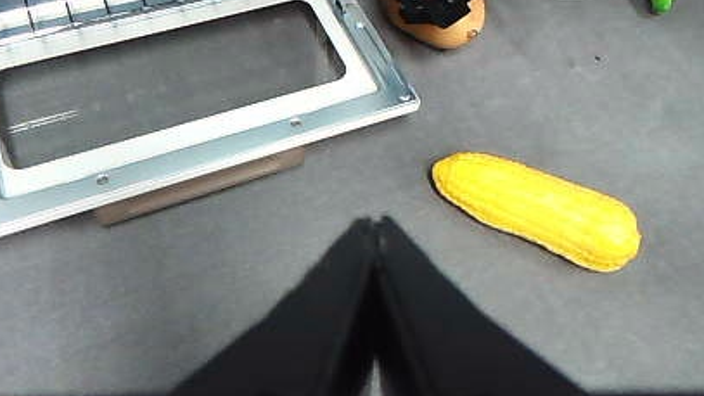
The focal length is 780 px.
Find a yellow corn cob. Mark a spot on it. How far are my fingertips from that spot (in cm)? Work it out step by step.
Where the fingertips would meet: pixel (379, 272), depth ≈ 12.3 cm
Yellow corn cob: pixel (585, 225), depth ≈ 47.9 cm
Forward = object depth − fingertip depth = 47.9 − 12.3 = 35.6 cm
Right of the fingertips ≈ 12.8 cm
Down from the fingertips ≈ 5.7 cm
Total distance = √(forward² + right² + down²) = √(35.6² + 12.8² + 5.7²) = 38.3 cm
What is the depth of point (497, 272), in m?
0.499
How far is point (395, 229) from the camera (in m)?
0.125
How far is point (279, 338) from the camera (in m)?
0.089
